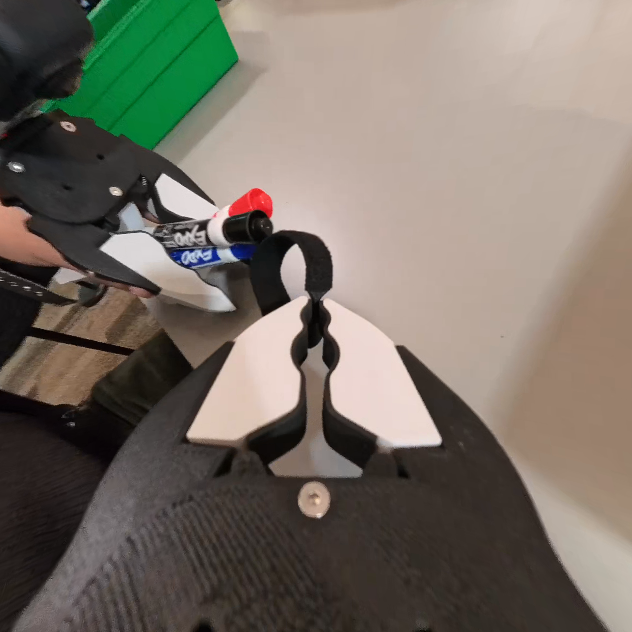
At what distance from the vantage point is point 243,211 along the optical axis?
0.154 m

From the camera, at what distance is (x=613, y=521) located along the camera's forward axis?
11.2cm

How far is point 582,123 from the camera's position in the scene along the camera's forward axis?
0.576ft

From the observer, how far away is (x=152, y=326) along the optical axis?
1.332 metres

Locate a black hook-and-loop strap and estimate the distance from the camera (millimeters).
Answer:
[292,263], 225 millimeters

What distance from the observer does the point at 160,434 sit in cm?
6.5

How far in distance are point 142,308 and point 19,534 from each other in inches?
56.33

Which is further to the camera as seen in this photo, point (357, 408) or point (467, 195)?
point (467, 195)

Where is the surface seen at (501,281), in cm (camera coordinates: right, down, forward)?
(11.2, -2.1, 16.0)

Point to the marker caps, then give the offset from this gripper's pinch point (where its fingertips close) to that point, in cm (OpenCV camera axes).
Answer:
[251,219], offset (-3.2, -4.2, -1.2)

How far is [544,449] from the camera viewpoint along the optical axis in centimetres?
12.7

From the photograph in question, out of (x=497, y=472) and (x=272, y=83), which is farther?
(x=272, y=83)

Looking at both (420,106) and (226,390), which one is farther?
(420,106)

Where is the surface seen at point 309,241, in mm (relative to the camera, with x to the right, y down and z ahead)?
(-3, -37, 132)

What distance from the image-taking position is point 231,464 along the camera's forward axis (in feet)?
0.199

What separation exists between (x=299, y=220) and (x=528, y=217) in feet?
0.551

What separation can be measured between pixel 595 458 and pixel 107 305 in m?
1.938

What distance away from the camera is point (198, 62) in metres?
0.370

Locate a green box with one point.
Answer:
(154, 68)

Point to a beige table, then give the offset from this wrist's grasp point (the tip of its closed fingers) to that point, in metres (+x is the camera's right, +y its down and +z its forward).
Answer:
[444, 171], offset (0.098, -0.104, 0.056)

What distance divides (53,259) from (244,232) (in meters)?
0.151
